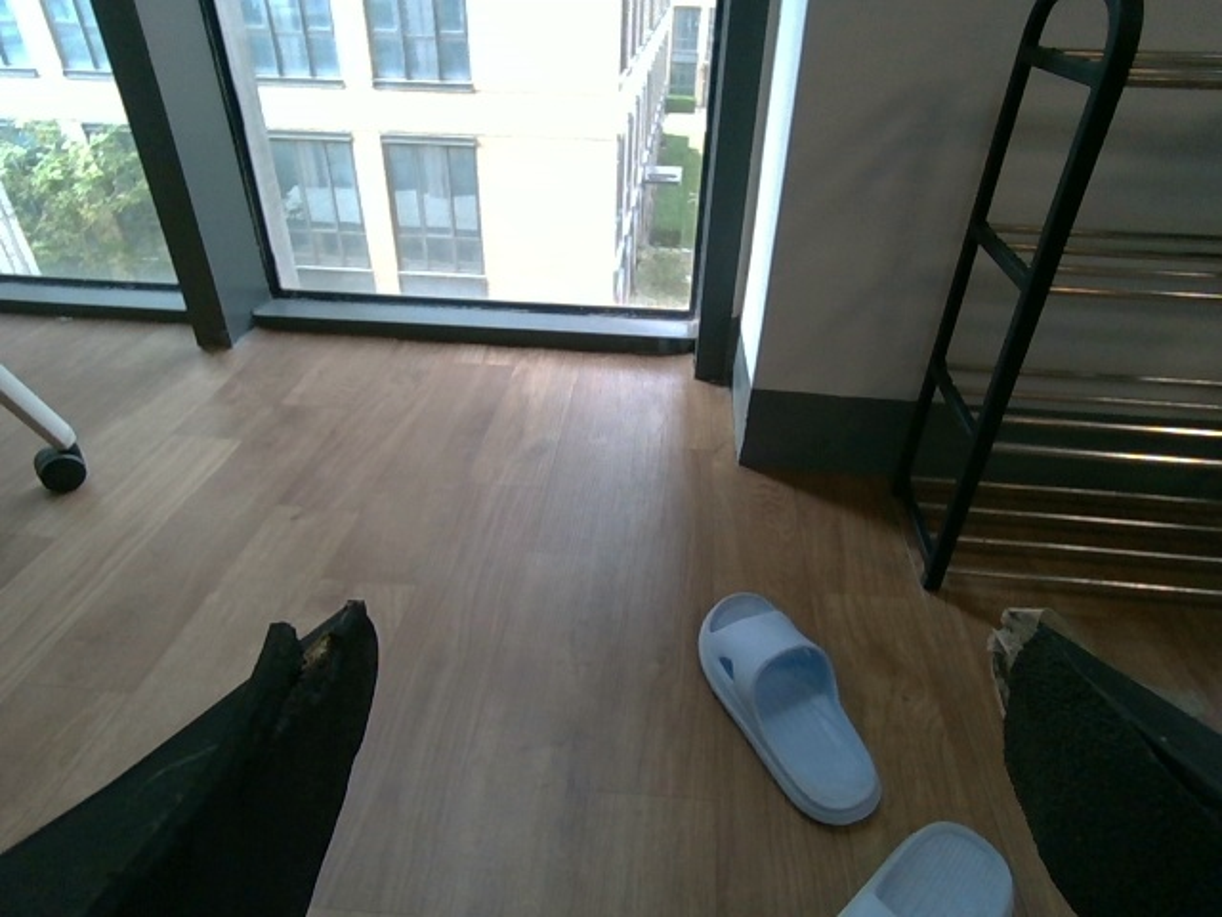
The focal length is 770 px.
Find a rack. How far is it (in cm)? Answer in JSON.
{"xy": [999, 402], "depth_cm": 66.9}
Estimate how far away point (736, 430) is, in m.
1.155
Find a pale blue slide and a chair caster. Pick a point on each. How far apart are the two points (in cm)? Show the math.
Pale blue slide: pixel (770, 677), depth: about 68.6 cm
Chair caster: pixel (62, 472), depth: about 100.5 cm
Gap in the image plane: about 89.3 cm
Depth gap = 100.5 - 68.6 = 31.9 cm
Total distance = sqrt(gap in the image plane^2 + depth gap^2) = sqrt(89.3^2 + 31.9^2) = 94.8 cm
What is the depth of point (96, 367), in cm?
132.1
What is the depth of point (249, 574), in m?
0.879
